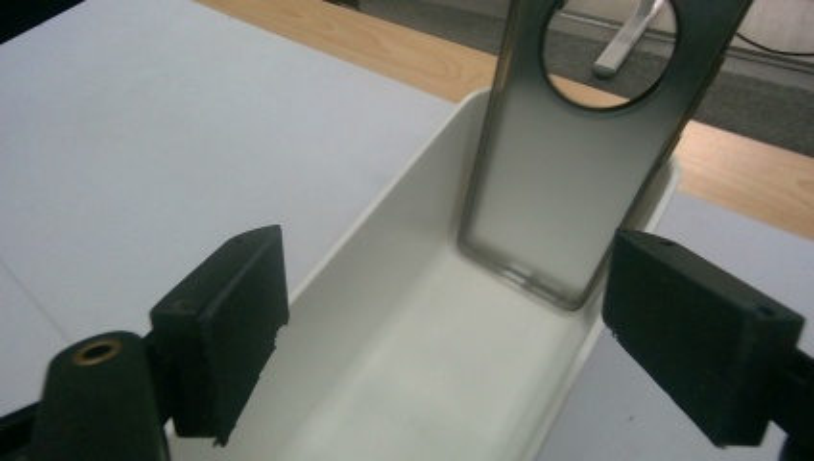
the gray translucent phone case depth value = 20.6 centimetres.
